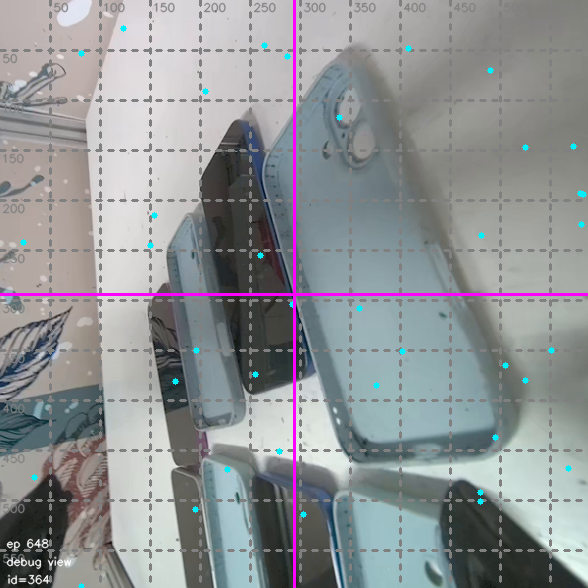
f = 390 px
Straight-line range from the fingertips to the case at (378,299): 0.09 metres.
